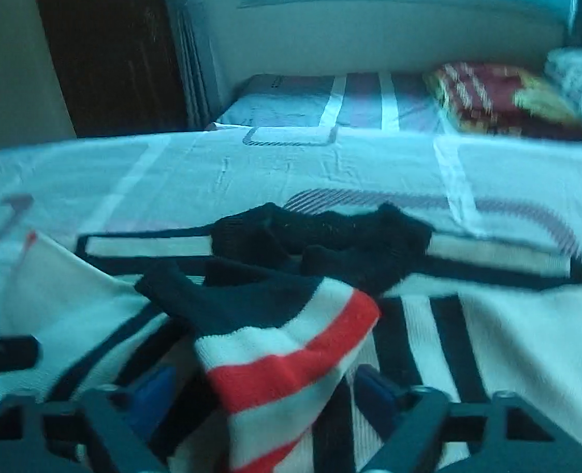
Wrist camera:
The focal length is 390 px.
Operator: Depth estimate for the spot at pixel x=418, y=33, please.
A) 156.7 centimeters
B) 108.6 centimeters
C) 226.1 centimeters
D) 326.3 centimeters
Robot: A
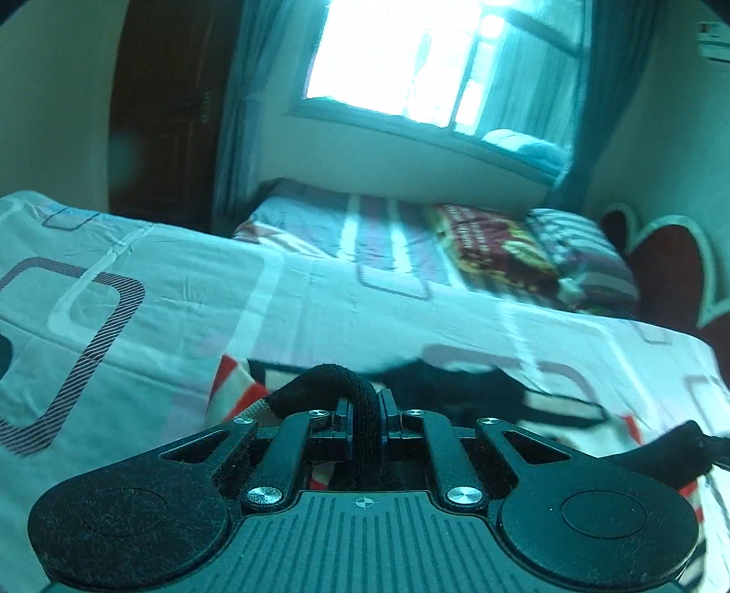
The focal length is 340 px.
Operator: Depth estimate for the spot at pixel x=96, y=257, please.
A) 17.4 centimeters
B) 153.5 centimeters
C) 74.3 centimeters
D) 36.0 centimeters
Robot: D
